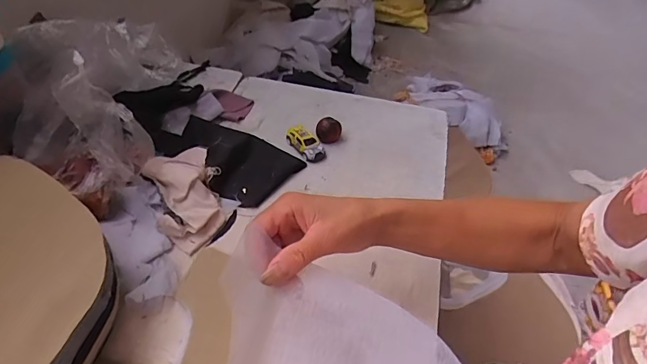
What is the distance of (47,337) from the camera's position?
31.4 cm

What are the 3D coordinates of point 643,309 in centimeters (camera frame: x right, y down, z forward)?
(17.5, 7.0, 23.0)

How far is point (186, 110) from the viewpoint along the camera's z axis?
603 millimetres

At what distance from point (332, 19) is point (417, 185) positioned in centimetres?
108.6

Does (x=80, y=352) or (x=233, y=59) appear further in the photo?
(x=233, y=59)

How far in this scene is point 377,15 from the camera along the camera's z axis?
5.535 ft

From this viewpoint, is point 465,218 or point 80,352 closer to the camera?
point 80,352

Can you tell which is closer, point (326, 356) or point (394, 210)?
point (326, 356)

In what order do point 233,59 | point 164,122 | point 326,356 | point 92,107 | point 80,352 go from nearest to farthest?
point 326,356, point 80,352, point 92,107, point 164,122, point 233,59

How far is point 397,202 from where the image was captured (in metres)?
0.372

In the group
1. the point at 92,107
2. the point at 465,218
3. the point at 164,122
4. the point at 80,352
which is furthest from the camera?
the point at 164,122

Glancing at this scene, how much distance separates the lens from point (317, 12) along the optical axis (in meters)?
1.446

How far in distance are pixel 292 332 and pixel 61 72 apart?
34.1cm

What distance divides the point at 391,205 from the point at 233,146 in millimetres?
277

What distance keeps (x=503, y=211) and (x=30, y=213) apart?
1.400ft

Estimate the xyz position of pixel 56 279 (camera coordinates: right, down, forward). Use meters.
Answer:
(-0.219, 0.080, 0.343)

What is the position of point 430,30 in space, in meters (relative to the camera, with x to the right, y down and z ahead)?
(0.449, -0.637, 1.764)

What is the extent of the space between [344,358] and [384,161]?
340 mm

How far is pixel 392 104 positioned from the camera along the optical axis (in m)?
0.657

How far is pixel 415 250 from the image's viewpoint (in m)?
0.387

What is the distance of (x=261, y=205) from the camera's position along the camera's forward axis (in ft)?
1.648

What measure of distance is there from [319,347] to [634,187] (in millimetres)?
237

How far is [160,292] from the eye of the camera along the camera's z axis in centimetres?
40.8
